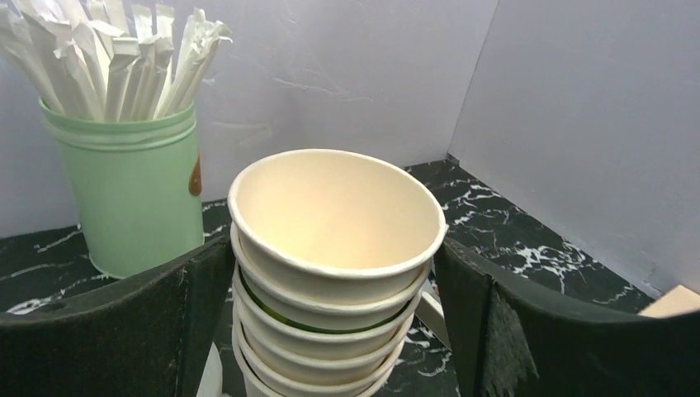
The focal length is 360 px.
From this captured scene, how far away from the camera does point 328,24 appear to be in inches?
17.42

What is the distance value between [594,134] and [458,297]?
49.2 centimetres

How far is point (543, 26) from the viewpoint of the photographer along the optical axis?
523 millimetres

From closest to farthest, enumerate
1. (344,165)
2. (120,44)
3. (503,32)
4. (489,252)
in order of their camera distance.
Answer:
(344,165)
(120,44)
(489,252)
(503,32)

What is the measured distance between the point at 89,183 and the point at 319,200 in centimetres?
21.6

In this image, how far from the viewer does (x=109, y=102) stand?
0.240 m

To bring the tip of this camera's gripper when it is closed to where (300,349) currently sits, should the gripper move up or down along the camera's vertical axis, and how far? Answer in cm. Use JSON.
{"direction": "down", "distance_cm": 3.4}

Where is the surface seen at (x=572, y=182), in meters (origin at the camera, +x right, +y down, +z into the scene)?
(0.326, -0.029, 0.522)

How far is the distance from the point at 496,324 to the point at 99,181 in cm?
30.0

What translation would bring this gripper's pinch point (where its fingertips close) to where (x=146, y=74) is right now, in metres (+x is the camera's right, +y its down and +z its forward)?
(-0.127, -0.102, 0.086)

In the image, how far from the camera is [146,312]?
0.279 feet

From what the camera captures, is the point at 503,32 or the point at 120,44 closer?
the point at 120,44

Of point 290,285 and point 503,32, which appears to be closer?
point 290,285

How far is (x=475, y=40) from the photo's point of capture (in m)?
0.591

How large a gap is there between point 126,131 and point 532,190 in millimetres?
556

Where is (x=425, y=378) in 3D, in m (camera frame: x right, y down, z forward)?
(0.063, 0.148, 0.300)

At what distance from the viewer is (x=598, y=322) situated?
5.6cm

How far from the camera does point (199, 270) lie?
4.52 inches

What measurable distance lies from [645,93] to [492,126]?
0.714 ft

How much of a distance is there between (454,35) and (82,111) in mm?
511

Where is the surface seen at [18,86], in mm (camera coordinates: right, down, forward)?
(-300, -104, 320)

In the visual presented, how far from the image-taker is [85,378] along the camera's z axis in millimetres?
65

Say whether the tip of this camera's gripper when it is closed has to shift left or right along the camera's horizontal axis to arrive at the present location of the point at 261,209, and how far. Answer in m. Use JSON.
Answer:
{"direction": "left", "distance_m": 0.030}

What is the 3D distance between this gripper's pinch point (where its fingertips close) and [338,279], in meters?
0.042

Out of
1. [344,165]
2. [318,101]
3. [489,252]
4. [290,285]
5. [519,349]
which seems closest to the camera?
[519,349]

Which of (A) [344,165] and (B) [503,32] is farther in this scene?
(B) [503,32]

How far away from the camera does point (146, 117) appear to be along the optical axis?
0.263 metres
